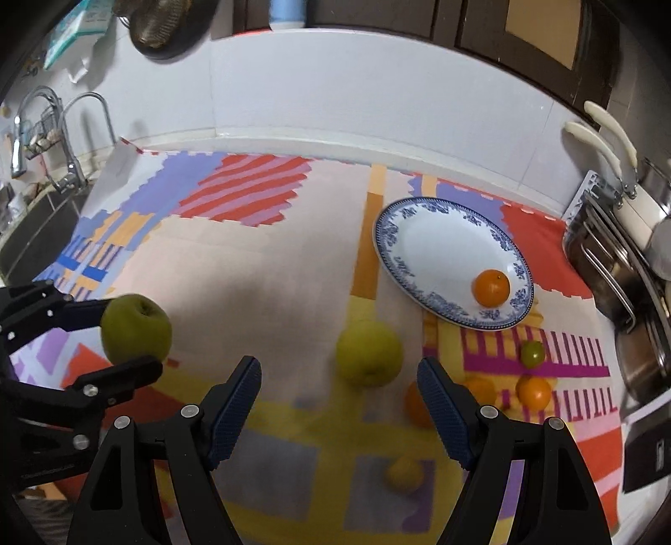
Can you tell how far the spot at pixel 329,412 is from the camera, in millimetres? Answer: Close to 177 millimetres.
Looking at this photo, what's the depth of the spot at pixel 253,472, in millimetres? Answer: I'd estimate 141 millimetres.
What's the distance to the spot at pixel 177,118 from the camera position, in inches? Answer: Close to 14.6 inches.
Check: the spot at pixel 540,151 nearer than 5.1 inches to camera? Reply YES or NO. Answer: NO.
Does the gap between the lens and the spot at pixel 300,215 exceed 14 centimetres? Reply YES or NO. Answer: YES.
